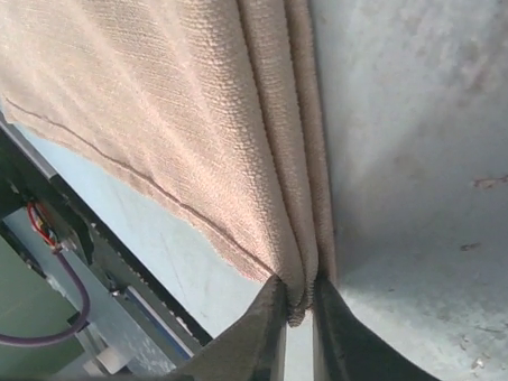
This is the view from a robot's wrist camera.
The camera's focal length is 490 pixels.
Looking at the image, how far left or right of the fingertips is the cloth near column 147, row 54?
I'd say 44 mm to the left.
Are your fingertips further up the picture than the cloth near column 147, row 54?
No.
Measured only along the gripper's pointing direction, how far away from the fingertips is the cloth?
Approximately 46 mm.
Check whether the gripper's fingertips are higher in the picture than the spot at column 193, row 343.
Yes.
